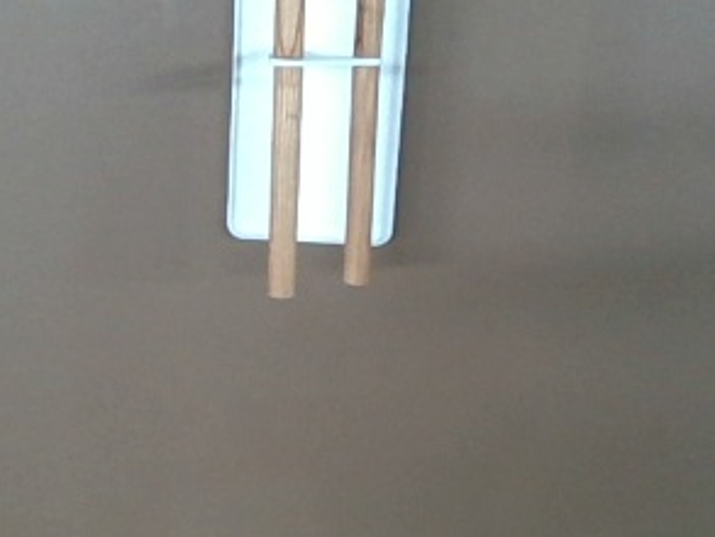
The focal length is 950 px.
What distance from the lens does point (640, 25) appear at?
0.588 metres

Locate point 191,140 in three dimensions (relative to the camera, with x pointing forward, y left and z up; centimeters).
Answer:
(59.2, 10.6, 8.1)

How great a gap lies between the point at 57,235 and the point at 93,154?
0.195 ft

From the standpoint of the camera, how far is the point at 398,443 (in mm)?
654

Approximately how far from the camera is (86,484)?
651 millimetres

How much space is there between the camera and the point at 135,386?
2.080 ft

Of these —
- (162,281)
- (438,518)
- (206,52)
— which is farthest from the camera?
(438,518)

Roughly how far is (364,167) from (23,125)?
0.233 meters

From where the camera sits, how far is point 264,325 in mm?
627

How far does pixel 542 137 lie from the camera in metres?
0.603

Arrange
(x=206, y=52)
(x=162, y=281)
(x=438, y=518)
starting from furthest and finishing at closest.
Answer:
(x=438, y=518) > (x=162, y=281) > (x=206, y=52)

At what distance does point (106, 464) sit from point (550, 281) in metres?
0.326

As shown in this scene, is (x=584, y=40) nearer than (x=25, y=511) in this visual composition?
Yes

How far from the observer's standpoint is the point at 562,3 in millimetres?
581

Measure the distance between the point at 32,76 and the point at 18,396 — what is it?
0.713ft

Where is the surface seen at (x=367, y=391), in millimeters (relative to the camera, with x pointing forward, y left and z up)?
(643, -5, -83)

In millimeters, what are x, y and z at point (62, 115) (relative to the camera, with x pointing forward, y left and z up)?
(584, 187, 97)

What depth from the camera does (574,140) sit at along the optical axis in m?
0.604

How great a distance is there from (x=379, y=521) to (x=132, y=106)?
1.083 ft

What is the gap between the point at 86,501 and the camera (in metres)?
0.655

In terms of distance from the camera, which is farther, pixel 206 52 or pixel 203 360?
pixel 203 360

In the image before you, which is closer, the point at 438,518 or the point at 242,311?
the point at 242,311

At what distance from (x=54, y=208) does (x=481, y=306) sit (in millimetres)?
286
